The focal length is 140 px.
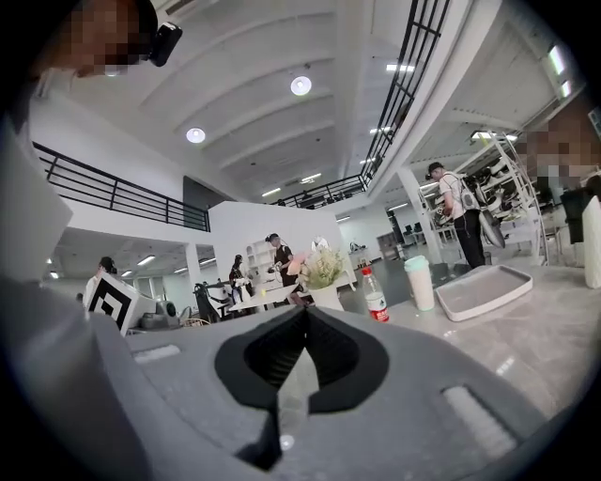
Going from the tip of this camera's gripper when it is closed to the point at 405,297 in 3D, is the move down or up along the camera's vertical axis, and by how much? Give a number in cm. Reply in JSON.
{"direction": "down", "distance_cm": 94.9}

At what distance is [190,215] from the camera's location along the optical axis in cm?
398.3

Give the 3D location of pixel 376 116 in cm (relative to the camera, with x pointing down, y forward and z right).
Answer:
(-539.1, 482.6, 324.6)

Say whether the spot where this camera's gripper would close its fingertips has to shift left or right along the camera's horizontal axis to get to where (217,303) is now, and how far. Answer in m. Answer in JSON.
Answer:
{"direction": "left", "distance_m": 1.975}

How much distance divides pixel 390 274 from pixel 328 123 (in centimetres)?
644.4

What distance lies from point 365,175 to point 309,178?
13.820 ft

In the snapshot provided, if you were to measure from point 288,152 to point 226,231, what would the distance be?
4836 mm

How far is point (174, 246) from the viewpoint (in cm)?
364.0

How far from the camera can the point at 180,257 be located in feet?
16.001

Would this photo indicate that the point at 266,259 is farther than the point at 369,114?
No

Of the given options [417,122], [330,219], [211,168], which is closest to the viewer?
[417,122]

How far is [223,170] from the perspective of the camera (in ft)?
19.971

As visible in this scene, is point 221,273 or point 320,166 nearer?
point 221,273

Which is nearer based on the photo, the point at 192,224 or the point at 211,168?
the point at 192,224

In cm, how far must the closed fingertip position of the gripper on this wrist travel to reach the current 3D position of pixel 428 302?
55.7

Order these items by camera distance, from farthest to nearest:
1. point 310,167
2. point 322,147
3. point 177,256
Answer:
point 310,167
point 322,147
point 177,256

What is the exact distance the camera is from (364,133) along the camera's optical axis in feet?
19.091

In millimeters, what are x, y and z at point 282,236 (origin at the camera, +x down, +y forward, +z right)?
(1, 3878, -590)

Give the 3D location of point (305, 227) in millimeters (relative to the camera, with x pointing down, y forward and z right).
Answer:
(-229, 3840, 56)

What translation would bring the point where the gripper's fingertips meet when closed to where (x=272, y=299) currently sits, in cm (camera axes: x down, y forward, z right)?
(62.8, 133.5, -32.6)

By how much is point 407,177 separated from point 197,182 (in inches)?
273.72

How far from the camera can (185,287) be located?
6.669 m

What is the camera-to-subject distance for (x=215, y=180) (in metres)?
5.486

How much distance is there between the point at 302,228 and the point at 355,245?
10.695 ft

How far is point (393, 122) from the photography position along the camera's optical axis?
2.497 metres

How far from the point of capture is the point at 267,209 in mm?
4039

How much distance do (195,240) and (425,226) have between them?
606.2 cm
